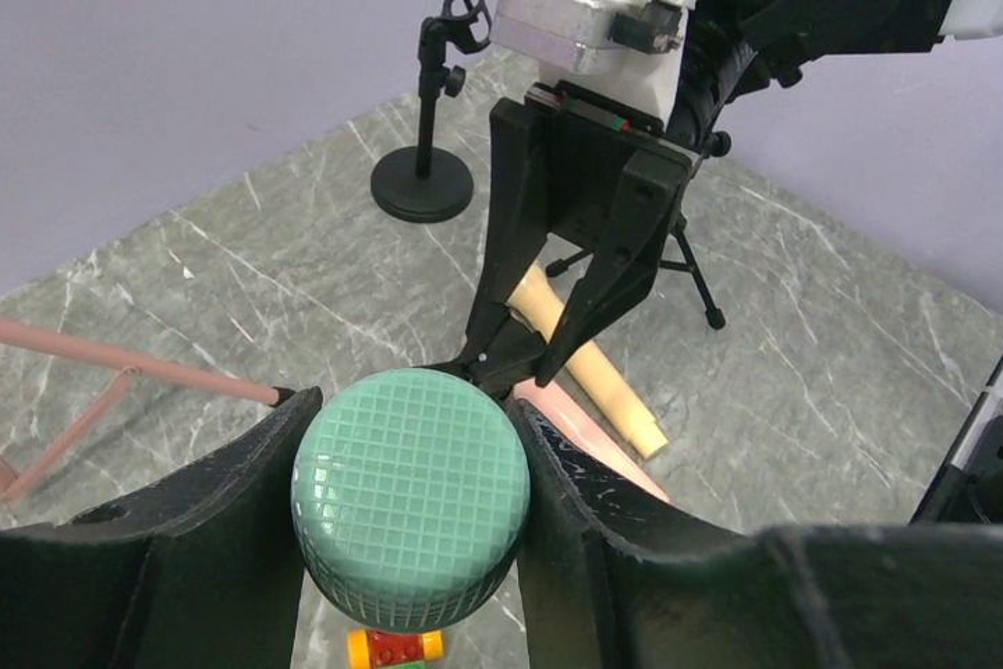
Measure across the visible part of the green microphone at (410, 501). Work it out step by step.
Real size ≈ 3.6 cm
Edge pixels: (295, 465), (519, 535)
Size in the image = √((519 − 295)² + (535 − 465)²) = 235 px
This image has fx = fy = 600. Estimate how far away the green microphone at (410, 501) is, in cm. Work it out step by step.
Distance = focal length × real size / size in the image = 600 × 3.6 / 235 = 9.2 cm
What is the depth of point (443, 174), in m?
0.676
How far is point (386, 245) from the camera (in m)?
0.631
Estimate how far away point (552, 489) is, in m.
0.092
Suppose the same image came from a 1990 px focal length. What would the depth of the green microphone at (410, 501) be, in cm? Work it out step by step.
Distance = focal length × real size / size in the image = 1990 × 3.6 / 235 = 30.5 cm
